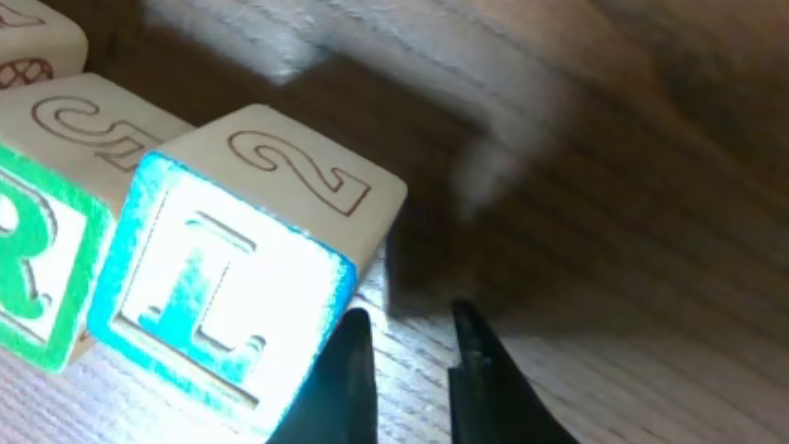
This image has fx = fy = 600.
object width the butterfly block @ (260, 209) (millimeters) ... 29
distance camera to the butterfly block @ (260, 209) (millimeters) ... 70
